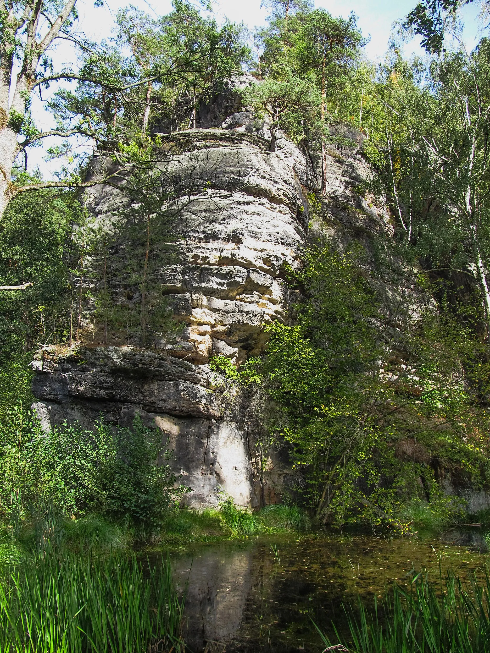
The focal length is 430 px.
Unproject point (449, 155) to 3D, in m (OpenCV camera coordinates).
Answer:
(8.17, -6.82, 17.23)

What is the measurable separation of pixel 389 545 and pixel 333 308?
5.80 metres

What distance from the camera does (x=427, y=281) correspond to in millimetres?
14070

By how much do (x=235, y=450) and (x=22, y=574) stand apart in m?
7.01

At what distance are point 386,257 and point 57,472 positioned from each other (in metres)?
14.6

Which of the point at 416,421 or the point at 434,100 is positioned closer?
the point at 416,421

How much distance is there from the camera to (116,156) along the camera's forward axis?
723cm

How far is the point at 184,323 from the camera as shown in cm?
1151

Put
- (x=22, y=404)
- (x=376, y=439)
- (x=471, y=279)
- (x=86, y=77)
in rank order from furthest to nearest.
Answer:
1. (x=471, y=279)
2. (x=22, y=404)
3. (x=376, y=439)
4. (x=86, y=77)

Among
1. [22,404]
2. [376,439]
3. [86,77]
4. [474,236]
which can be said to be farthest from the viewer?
[474,236]

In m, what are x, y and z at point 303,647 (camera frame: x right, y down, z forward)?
(0.53, 2.91, 3.91)

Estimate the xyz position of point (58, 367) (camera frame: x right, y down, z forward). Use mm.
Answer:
(-4397, 972, 10203)

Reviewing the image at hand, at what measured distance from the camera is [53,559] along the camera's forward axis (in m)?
3.74

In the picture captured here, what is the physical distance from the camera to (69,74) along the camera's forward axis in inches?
279

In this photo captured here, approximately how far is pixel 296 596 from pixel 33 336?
1659 centimetres

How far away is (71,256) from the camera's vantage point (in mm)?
13188

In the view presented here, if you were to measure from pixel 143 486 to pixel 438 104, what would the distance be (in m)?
18.2

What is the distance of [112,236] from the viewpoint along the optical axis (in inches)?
481

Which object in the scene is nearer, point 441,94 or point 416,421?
point 416,421

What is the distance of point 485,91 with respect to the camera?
55.1 feet

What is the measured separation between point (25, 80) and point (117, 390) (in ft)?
21.0

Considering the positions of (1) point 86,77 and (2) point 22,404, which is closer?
(1) point 86,77

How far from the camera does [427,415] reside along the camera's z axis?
9953mm
